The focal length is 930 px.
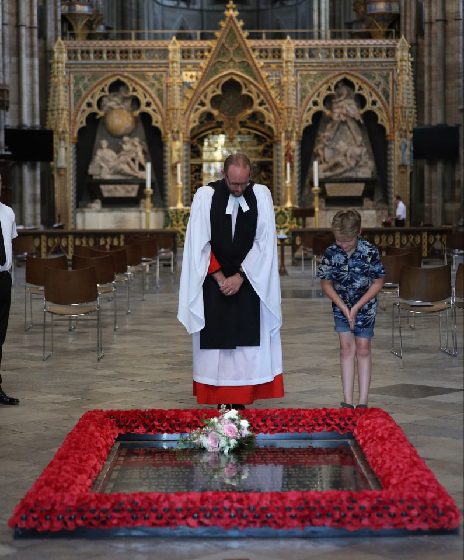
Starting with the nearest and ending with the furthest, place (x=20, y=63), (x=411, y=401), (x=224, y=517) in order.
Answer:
(x=224, y=517), (x=411, y=401), (x=20, y=63)

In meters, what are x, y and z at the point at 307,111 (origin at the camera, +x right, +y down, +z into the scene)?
(2.08, -4.60, 25.55)

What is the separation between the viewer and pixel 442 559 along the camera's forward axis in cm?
393

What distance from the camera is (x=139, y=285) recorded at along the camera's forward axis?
17.0 meters

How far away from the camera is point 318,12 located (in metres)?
36.7

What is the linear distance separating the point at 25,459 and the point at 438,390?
137 inches

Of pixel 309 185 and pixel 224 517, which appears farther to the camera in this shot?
pixel 309 185

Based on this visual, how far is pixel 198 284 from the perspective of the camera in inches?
240

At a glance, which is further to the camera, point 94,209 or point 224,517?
point 94,209

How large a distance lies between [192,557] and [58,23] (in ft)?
85.4

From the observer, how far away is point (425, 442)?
5.71 m

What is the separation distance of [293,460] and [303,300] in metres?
9.33

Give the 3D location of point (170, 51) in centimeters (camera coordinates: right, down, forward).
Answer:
(-166, -613, 2505)

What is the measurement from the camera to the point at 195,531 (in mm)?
4238

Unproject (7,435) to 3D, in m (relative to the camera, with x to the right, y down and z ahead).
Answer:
(-1.48, 1.03, 6.17)

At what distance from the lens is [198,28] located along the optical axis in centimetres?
4272

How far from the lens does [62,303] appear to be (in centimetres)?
926

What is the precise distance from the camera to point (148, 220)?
21062 millimetres

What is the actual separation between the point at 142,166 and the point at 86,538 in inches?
883

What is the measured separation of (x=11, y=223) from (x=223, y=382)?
233 centimetres

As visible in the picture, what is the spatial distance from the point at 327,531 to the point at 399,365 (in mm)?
4657

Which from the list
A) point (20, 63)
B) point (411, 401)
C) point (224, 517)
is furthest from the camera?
point (20, 63)

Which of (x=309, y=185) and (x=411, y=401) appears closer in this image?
(x=411, y=401)
